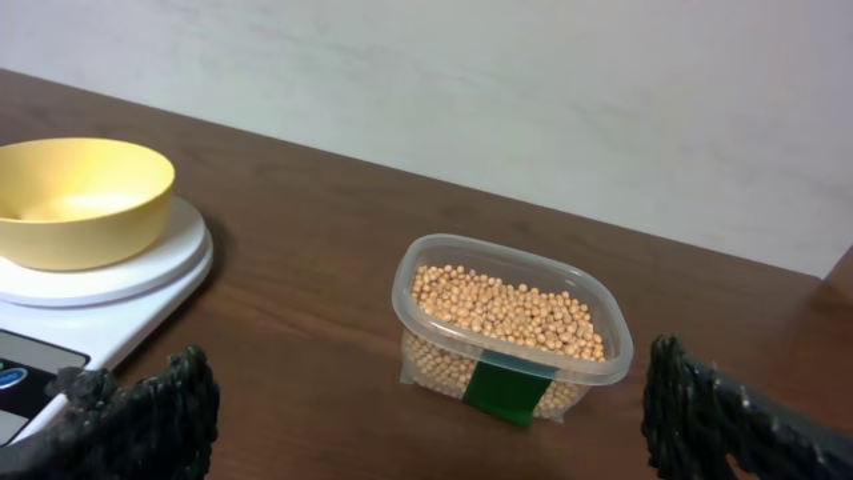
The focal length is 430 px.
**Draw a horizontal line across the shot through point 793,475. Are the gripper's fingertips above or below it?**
above

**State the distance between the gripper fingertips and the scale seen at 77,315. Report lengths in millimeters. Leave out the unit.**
278

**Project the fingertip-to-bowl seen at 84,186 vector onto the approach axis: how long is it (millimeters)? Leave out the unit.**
239

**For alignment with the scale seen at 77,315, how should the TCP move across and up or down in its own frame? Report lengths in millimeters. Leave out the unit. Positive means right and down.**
(-218, 85)

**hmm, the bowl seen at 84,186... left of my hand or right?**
left

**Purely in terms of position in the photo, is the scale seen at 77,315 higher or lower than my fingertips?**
higher

